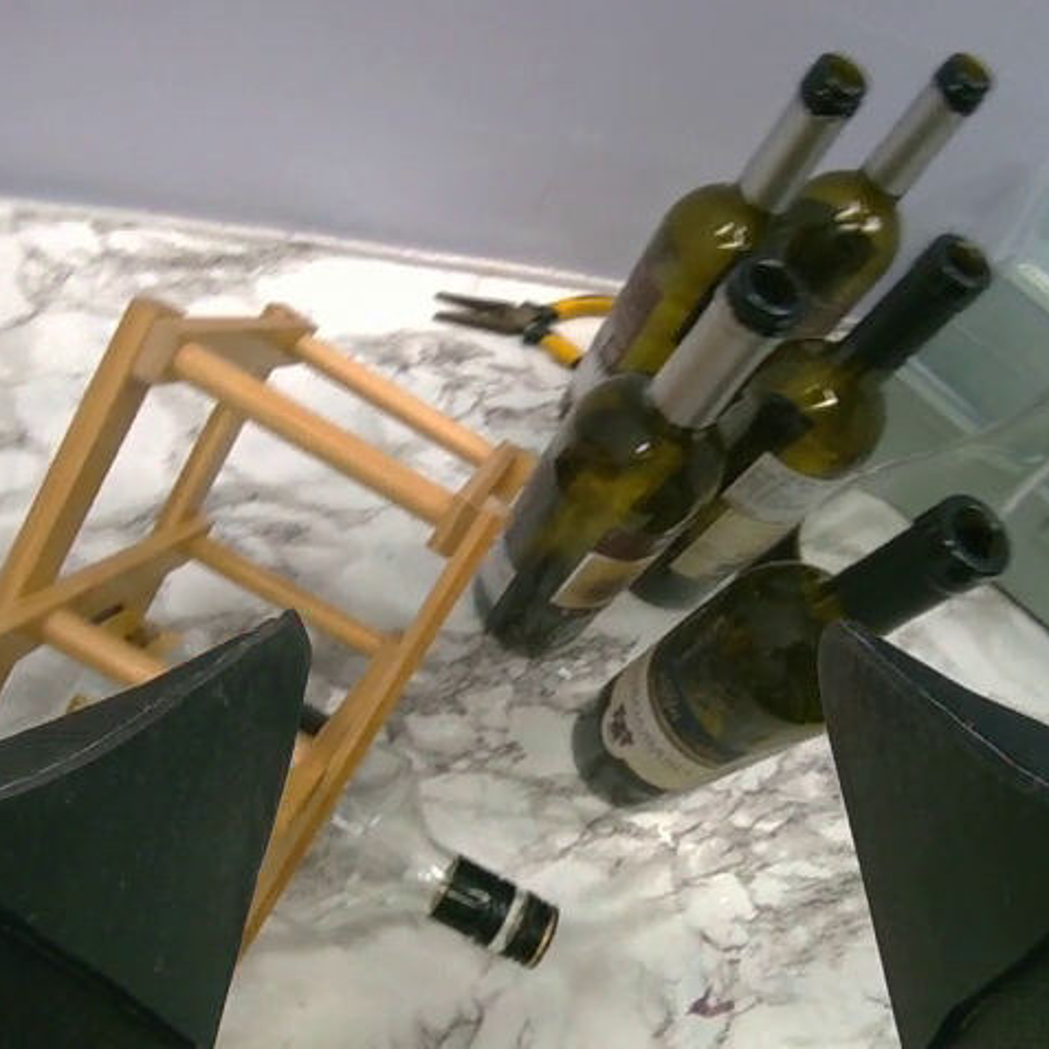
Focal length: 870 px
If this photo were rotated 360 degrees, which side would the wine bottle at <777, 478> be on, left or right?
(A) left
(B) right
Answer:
(B) right
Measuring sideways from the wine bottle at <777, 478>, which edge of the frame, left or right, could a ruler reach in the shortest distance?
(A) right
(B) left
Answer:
(A) right
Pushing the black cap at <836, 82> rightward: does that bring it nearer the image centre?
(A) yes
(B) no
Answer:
(B) no
